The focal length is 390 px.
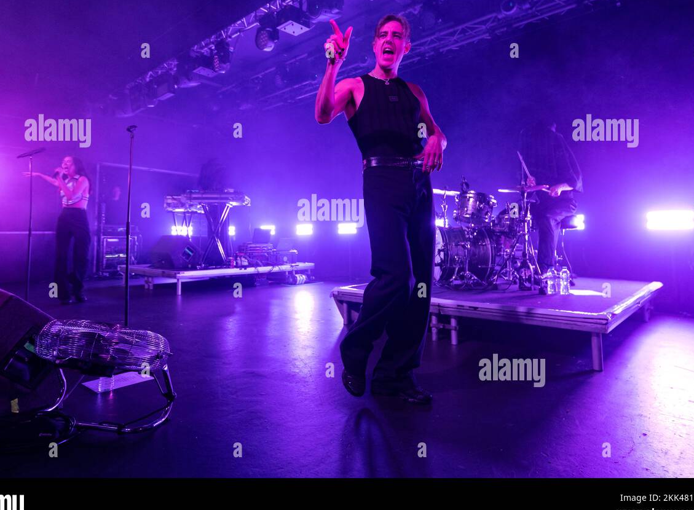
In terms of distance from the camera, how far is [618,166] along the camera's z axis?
6780 mm

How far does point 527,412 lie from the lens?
2.28 meters

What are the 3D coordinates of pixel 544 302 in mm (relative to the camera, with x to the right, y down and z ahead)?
(1880, 441, 3799)

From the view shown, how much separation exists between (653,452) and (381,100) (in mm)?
2187

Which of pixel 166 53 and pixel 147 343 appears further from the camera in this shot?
pixel 166 53

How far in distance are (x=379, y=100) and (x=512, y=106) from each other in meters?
6.99

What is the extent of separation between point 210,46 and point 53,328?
7.87 meters

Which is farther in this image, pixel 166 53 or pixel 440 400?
pixel 166 53

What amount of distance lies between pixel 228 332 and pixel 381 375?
2319 mm

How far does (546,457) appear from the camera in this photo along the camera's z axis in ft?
5.78

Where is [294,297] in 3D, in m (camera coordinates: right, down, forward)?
(-0.97, 0.76, 7.12)

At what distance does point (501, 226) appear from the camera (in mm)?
5179

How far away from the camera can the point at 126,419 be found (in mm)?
2064

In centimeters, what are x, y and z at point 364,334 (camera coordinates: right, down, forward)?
(10, 47, 231)

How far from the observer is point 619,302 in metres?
3.67

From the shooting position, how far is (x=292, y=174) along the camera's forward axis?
12.7 meters

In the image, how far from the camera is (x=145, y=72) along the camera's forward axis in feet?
24.0

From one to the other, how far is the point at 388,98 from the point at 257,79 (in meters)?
9.75

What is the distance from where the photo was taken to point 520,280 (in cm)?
493

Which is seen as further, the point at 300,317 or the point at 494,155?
the point at 494,155

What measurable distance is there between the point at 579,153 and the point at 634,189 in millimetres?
1089
